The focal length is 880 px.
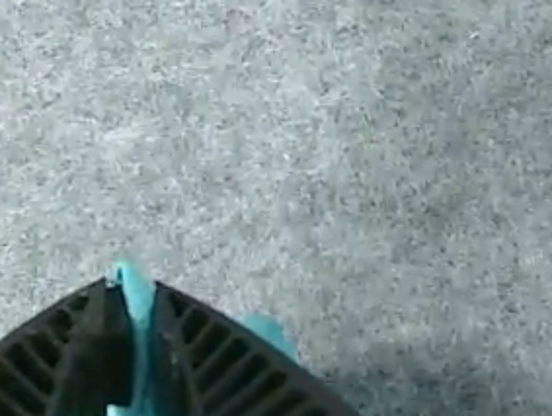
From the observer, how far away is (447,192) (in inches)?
8.22

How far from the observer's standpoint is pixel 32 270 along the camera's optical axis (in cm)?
22.1

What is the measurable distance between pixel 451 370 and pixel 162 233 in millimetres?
74

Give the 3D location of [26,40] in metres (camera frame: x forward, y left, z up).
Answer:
(0.228, 0.066, 0.044)

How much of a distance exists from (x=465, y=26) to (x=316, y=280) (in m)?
0.069

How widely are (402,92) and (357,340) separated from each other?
59mm

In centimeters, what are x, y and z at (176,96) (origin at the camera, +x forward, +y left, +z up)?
(22.0, 2.5, 2.8)

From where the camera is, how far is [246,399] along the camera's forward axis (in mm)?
110

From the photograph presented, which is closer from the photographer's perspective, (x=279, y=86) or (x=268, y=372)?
(x=268, y=372)

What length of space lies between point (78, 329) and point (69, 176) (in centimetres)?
10.7

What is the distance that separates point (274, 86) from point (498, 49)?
52 millimetres

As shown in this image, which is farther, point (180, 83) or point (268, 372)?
point (180, 83)

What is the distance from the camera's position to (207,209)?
0.712ft

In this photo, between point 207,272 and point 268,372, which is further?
point 207,272

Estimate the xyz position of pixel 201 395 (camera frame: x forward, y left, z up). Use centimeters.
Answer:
(11.1, 0.9, -2.3)

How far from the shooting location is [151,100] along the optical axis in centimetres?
22.1

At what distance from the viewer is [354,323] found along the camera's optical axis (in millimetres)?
211

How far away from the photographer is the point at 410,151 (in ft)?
0.692

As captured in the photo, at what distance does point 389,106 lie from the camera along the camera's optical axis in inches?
8.37

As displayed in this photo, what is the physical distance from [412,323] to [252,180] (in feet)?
0.164

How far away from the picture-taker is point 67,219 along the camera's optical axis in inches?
8.69
